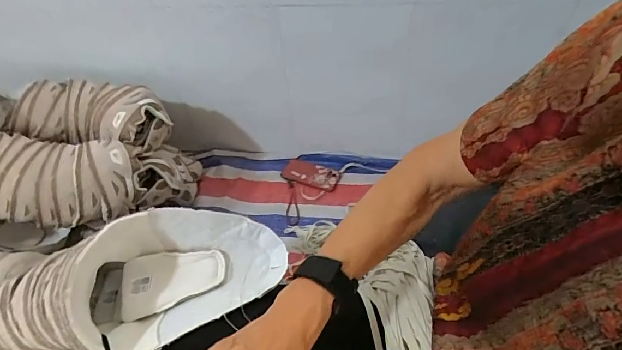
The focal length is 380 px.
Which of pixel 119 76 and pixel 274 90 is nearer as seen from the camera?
pixel 274 90

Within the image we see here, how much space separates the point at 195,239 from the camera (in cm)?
50.4

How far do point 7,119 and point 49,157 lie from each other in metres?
0.180

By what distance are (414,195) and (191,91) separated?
2.731 ft

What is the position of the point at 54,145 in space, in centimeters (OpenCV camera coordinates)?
(-50.7, -5.9, 74.7)

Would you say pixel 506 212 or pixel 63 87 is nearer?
pixel 506 212

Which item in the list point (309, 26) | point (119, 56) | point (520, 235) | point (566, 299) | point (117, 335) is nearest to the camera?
point (566, 299)

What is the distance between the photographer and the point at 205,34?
81.8cm

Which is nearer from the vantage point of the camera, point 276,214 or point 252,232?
point 252,232

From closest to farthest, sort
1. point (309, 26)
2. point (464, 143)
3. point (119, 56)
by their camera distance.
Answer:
point (464, 143)
point (309, 26)
point (119, 56)

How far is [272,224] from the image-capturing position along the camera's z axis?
0.961 meters

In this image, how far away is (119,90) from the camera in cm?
82.5

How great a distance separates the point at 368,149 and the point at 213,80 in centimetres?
46.9

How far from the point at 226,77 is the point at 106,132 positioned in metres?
0.294

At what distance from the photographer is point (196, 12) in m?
0.810

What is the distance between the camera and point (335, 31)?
28.01 inches

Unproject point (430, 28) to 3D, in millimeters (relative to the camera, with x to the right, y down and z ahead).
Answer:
(245, -299, 772)

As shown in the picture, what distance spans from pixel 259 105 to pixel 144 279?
55.6 cm

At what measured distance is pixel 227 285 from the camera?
18.81 inches

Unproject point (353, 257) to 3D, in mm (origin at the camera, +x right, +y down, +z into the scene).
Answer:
(38, 74, 341)

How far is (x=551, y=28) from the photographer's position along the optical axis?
0.865 metres

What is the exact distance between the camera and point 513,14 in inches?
31.74

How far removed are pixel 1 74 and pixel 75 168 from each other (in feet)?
2.255
